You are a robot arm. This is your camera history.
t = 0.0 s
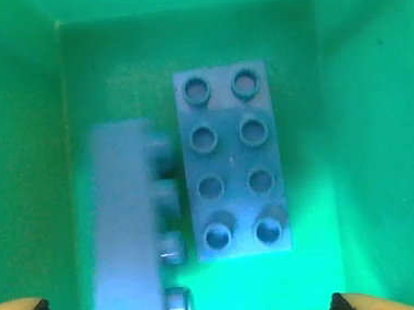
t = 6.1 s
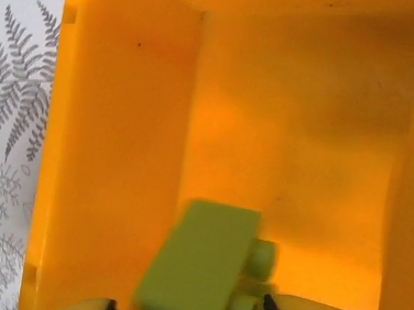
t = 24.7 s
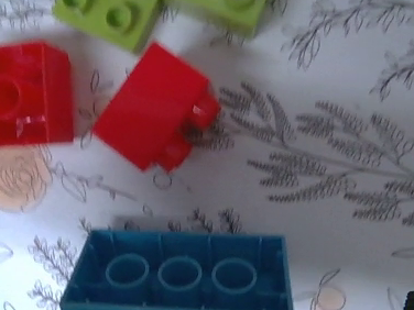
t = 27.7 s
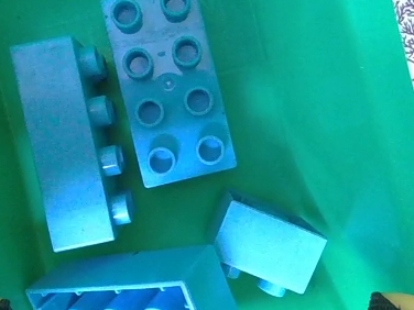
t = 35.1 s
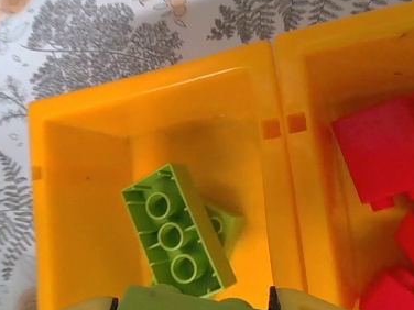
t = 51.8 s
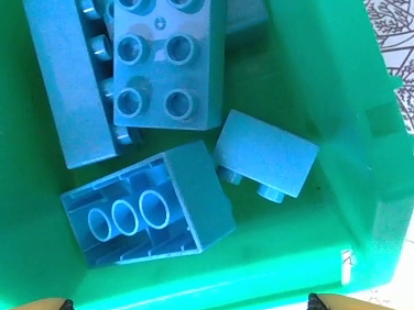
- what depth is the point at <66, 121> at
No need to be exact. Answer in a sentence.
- The z-distance from the camera to the point at <66, 121> is 15cm.
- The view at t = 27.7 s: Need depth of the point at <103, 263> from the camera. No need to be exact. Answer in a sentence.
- The distance between the lens and the point at <103, 263> is 14cm.
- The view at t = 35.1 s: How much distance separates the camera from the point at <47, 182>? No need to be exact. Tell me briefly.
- The point at <47, 182> is at a depth of 20cm.
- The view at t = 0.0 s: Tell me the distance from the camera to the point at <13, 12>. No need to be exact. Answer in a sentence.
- The distance from the camera to the point at <13, 12> is 12cm.
